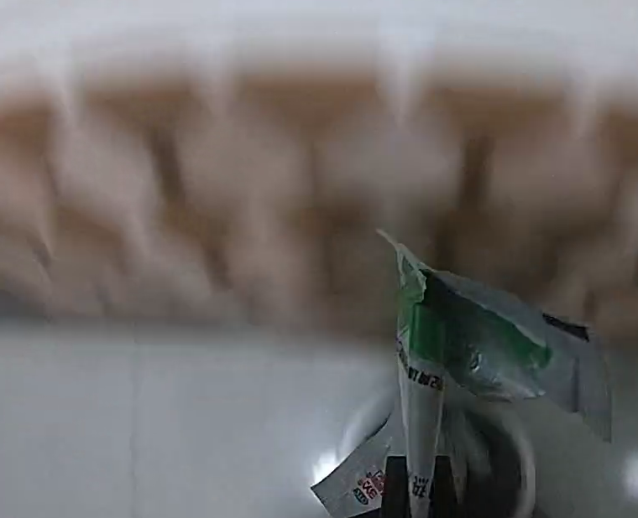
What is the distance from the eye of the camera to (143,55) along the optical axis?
156 mm

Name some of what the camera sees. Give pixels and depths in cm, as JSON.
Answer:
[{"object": "crumpled green-and-white wrapper", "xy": [476, 337], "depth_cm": 12.0}]

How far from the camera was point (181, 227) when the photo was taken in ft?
0.778

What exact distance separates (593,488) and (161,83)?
0.943 meters

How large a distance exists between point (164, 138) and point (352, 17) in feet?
0.254

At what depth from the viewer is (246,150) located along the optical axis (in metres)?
0.183

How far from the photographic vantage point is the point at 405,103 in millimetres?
155

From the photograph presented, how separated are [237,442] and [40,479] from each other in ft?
1.491

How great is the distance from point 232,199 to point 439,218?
8.8 centimetres

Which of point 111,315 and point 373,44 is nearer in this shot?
point 373,44

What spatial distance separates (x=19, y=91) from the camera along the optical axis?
0.161m

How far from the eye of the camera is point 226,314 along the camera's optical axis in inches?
14.00

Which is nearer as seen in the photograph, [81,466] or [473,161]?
[473,161]

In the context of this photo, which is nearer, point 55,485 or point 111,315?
point 111,315

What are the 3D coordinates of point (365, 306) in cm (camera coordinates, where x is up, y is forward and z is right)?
(-3.1, 32.9, 3.0)

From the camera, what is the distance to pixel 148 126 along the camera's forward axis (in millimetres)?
173

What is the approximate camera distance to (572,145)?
0.161 meters

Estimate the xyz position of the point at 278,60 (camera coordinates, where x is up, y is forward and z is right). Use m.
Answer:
(0.061, 0.151, -0.014)
